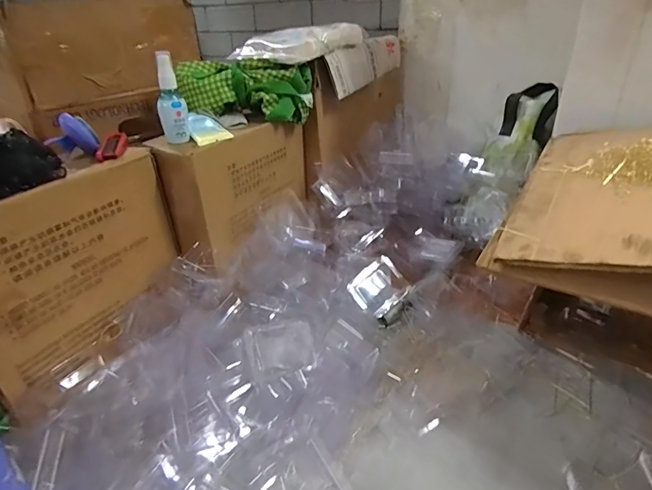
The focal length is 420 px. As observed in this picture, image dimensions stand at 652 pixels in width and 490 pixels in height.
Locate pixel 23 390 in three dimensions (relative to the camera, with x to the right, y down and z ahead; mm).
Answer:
(-364, 175, 500)

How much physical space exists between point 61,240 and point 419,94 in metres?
0.820

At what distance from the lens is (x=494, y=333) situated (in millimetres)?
624

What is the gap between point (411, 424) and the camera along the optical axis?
49.6 centimetres

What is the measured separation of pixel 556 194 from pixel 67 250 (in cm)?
61.5

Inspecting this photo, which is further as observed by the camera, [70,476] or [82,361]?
[82,361]

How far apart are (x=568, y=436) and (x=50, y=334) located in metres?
0.629

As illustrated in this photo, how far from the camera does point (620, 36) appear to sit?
0.648 metres

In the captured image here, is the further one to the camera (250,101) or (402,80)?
(402,80)

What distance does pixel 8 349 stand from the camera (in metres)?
0.480

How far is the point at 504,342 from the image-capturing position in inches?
23.94

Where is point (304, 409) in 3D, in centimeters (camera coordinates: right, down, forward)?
(-2.6, 19.9, 50.2)

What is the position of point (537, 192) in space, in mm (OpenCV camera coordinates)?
(278, -69, 546)

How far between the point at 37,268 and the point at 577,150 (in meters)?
0.734

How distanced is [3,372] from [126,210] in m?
0.238

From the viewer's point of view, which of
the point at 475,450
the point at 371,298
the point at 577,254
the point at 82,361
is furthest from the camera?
the point at 371,298

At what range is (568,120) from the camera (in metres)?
0.738

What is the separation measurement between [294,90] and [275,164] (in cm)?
13.1

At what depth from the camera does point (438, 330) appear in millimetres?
630

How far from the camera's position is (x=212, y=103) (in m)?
0.698

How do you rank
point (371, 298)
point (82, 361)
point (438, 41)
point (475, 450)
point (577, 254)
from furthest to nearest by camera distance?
point (438, 41) → point (371, 298) → point (82, 361) → point (475, 450) → point (577, 254)

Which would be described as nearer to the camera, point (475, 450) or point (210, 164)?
point (475, 450)

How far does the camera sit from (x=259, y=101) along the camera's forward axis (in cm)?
68.8
